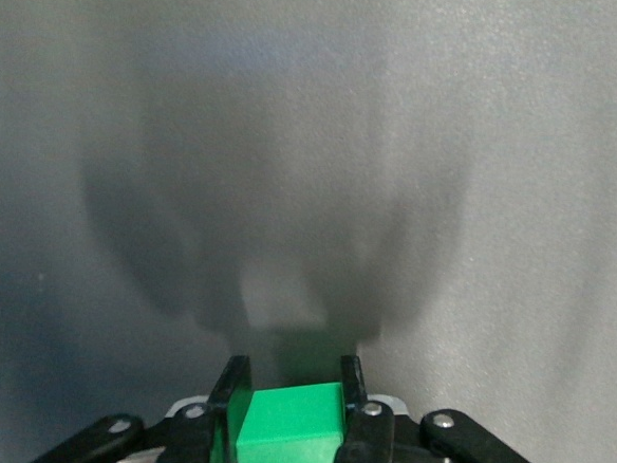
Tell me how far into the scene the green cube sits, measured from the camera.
Estimated at 11.9 cm.
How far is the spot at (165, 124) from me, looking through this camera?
About 15.2 cm.
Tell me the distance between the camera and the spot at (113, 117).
It's roughly 15.5 cm from the lens.
